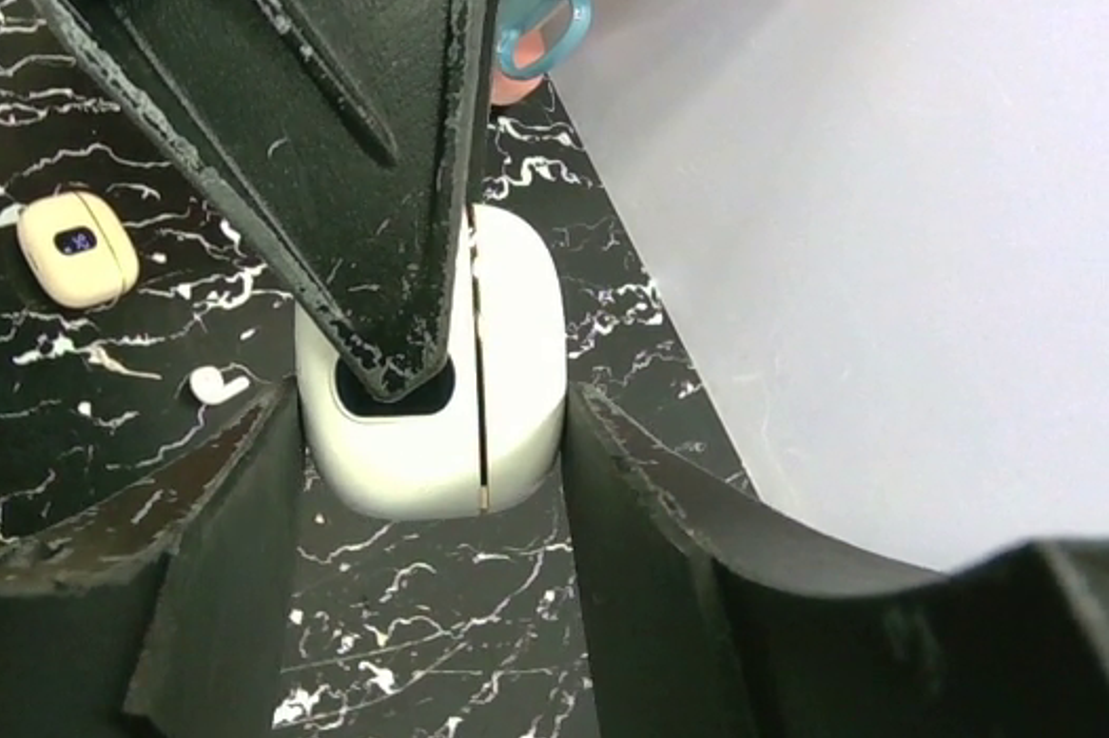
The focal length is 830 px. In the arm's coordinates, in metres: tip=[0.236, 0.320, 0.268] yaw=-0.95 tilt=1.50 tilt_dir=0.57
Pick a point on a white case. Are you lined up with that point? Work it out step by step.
White case: pixel (523, 378)
Spot straight below the gripper: (432, 399)
Offset right in the image ≈ 0.000 m
Offset up in the image ≈ -0.006 m (measured in the arm's xy plane; from this camera angle, the point appears above the landing spot)
Image right, in the arm's axes = (cos(yaw), sin(yaw)) = (cos(-0.95), sin(-0.95)) = (0.582, -0.813)
Image up, in the arm's axes = (-sin(yaw), cos(yaw)) = (0.813, 0.582)
Move = offset right · image right + offset up · image up = 0.000 · (0.582, -0.813) + (-0.006) · (0.813, 0.582) = (-0.005, -0.003) m
Target = tip + move = (0.236, 0.320) + (-0.005, -0.003) = (0.231, 0.317) m
Length of the move = √((-0.005)² + (-0.003)²) = 0.006 m
Lined up (within 0.02 m)? 0.006 < 0.02, so yes
